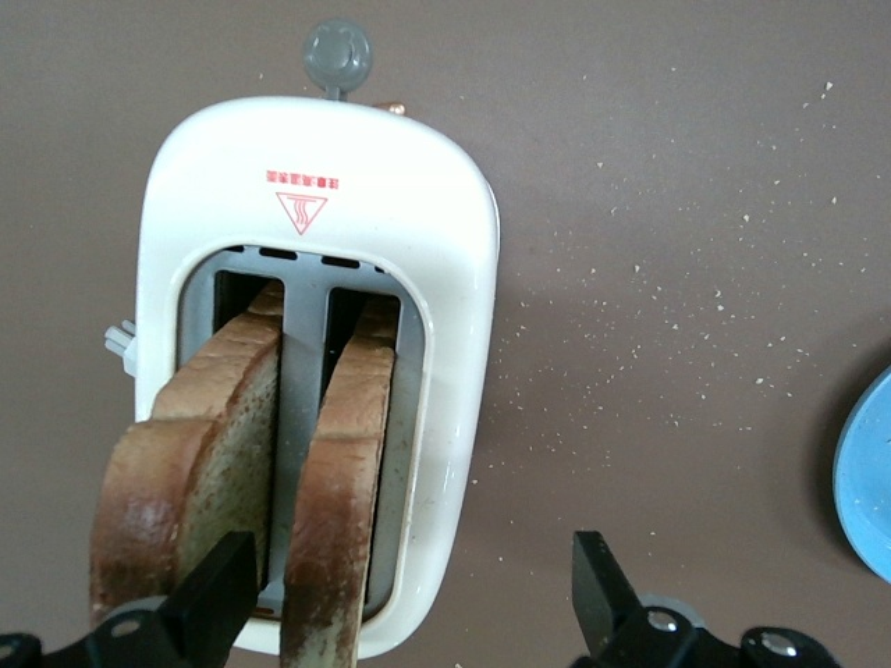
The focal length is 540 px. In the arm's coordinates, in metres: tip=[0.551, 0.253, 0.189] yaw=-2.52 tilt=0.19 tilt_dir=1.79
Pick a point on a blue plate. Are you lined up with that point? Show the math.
Blue plate: at (861, 483)
Spot straight below the gripper: (428, 485)
Error right in the picture ~ 0.264 m
Error up in the picture ~ -0.083 m
Picture right, in the arm's axes = (cos(yaw), sin(yaw)) = (cos(-2.52), sin(-2.52)) = (-0.813, -0.582)
Picture up, in the arm's axes = (-sin(yaw), cos(yaw)) = (0.582, -0.813)
Move = error right * picture right + error up * picture up = 0.264 * (-0.813, -0.582) + (-0.083) * (0.582, -0.813) = (-0.263, -0.086) m
Goal = tip + move = (0.551, 0.253) + (-0.263, -0.086) = (0.288, 0.167) m
Length of the move = sqrt((-0.263)**2 + (-0.086)**2) = 0.277 m
Lined up (within 0.02 m)? 0.277 >= 0.02, so no
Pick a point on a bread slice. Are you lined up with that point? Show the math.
Bread slice: at (329, 553)
Spot straight below the gripper: (428, 485)
Error right in the picture ~ -0.015 m
Error up in the picture ~ 0.023 m (as if seen from straight overhead; perspective puts the point's pixel below the landing spot)
Picture right, in the arm's axes = (cos(yaw), sin(yaw)) = (cos(-2.52), sin(-2.52)) = (-0.813, -0.582)
Picture up, in the arm's axes = (-sin(yaw), cos(yaw)) = (0.582, -0.813)
Move = error right * picture right + error up * picture up = -0.015 * (-0.813, -0.582) + 0.023 * (0.582, -0.813) = (0.026, -0.010) m
Goal = tip + move = (0.551, 0.253) + (0.026, -0.010) = (0.577, 0.243) m
Length of the move = sqrt(0.026**2 + (-0.010)**2) = 0.028 m
Lined up (within 0.02 m)? 0.028 >= 0.02, so no
